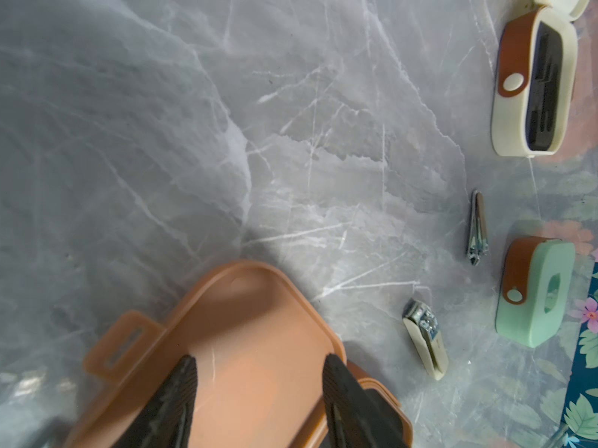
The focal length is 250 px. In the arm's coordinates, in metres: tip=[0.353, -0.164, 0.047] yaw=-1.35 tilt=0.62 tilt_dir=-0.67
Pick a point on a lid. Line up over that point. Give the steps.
Lid: at (247, 329)
Going straight down, the gripper lands at: (239, 337)
Offset right in the image ≈ 0.004 m
Offset up in the image ≈ 0.002 m
Image right, in the arm's axes = (cos(yaw), sin(yaw)) = (cos(-1.35), sin(-1.35)) = (0.219, -0.976)
Image up, in the arm's axes = (-sin(yaw), cos(yaw)) = (0.976, 0.219)
Move = offset right × image right + offset up × image up = 0.004 × (0.219, -0.976) + 0.002 × (0.976, 0.219) = (0.003, -0.003) m
Goal = tip + move = (0.353, -0.164) + (0.003, -0.003) = (0.356, -0.167) m
Length of the move = √(0.003² + (-0.003)²) = 0.004 m
Lined up already (within 0.02 m)? 0.004 < 0.02, so yes
